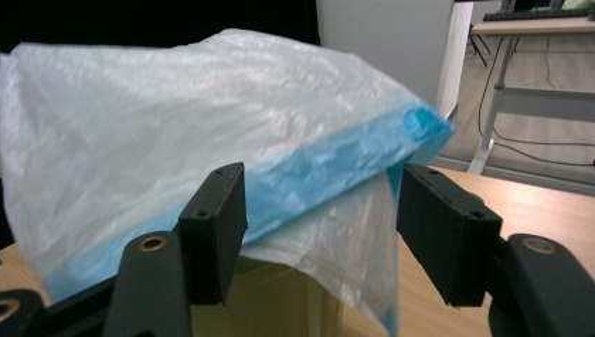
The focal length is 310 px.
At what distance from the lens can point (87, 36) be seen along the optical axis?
1.04 meters

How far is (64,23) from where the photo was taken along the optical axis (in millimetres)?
976

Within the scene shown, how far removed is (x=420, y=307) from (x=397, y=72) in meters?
1.67

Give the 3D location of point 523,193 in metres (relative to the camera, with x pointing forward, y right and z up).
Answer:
(0.465, 0.342, -0.038)

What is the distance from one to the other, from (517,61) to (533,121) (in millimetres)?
1800

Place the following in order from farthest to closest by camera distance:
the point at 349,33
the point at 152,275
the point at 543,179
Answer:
the point at 349,33 → the point at 543,179 → the point at 152,275

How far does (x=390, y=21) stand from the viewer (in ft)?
5.46

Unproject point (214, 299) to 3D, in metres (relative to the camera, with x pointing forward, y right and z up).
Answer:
(0.077, -0.021, -0.033)

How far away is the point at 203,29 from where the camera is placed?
4.599ft

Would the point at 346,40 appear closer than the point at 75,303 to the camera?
No

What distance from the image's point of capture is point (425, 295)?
1.075 feet

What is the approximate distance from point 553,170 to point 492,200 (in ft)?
5.07

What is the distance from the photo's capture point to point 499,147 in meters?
1.84

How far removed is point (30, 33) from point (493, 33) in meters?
1.63

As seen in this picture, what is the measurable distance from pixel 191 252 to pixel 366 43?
1.91 metres

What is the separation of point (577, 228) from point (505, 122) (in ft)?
6.81

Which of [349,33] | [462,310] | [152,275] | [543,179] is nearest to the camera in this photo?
[152,275]

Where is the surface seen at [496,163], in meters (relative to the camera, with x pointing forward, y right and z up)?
(1.705, 1.103, 0.028)

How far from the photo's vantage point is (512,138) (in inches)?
76.25

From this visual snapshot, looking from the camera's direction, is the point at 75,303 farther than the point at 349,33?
No

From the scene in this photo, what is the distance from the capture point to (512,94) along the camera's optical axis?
159.4 centimetres

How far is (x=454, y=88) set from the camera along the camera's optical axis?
2.08 m

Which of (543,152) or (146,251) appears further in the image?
(543,152)
